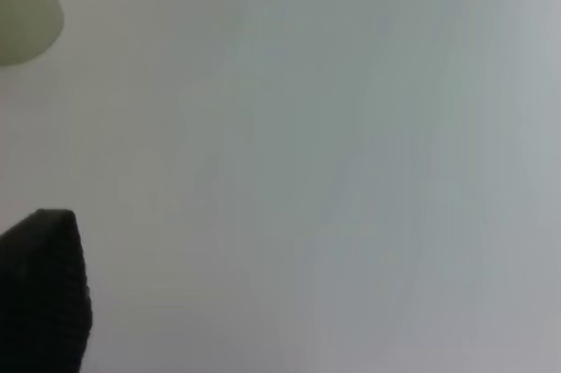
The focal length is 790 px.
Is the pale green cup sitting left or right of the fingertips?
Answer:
left
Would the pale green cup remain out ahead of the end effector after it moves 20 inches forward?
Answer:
no
